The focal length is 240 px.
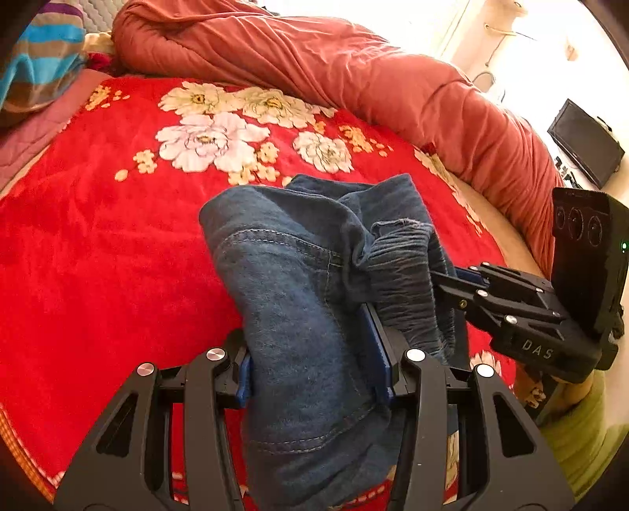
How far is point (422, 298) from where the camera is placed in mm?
117

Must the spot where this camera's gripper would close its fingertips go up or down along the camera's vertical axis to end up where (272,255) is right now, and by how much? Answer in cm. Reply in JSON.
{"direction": "up", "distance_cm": 3.3}

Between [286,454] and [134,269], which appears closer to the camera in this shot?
[286,454]

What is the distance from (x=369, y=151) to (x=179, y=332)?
0.426 meters

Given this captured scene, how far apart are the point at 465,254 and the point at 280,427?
1.251ft

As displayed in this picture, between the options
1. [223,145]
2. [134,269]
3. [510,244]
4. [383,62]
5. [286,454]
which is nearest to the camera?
[286,454]

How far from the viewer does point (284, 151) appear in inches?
12.74

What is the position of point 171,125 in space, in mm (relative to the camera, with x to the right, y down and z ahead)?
(-211, -186, 279)

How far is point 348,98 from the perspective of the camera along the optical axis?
1.541 feet

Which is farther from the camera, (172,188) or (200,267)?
(172,188)

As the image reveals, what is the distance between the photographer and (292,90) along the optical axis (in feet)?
1.474

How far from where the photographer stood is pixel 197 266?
0.597ft

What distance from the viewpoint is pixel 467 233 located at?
1.253 feet

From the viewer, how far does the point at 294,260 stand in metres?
0.119

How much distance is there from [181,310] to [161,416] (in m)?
0.115

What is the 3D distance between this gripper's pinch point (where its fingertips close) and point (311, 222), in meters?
0.052

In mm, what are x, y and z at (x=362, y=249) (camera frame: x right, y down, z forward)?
(25, -1, 127)

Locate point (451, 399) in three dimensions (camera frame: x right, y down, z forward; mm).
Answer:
(47, 51, 62)

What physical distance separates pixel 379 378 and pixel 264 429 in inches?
2.02

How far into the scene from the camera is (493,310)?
0.331 feet

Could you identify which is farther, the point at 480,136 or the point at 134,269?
the point at 480,136

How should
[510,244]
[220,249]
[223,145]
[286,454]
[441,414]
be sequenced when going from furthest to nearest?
1. [510,244]
2. [223,145]
3. [220,249]
4. [286,454]
5. [441,414]

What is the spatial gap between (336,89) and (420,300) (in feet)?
1.691

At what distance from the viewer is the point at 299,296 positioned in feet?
0.361

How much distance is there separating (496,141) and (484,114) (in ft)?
0.274

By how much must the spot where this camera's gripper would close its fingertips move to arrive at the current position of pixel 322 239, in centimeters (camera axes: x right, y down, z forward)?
(0.5, -4.1, 0.4)

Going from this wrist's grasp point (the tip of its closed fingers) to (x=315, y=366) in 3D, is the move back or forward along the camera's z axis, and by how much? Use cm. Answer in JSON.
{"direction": "back", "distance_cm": 3.6}
